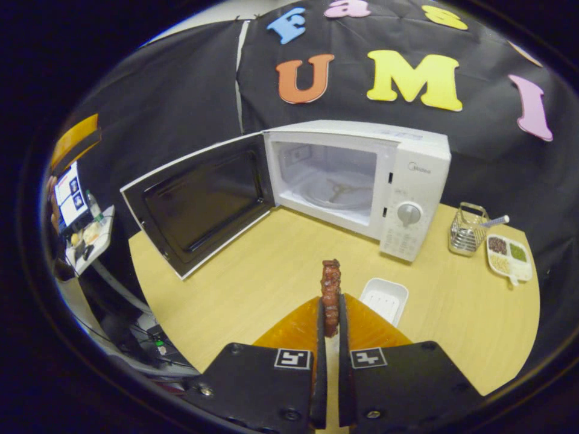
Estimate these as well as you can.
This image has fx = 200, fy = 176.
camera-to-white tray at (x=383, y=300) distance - 26 cm
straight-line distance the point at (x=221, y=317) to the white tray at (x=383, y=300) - 28 cm
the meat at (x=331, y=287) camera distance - 13 cm
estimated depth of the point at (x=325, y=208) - 46 cm
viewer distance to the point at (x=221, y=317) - 29 cm
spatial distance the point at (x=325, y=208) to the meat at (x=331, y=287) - 35 cm
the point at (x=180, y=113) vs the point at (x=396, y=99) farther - the point at (x=180, y=113)
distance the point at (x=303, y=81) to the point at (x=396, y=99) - 41 cm
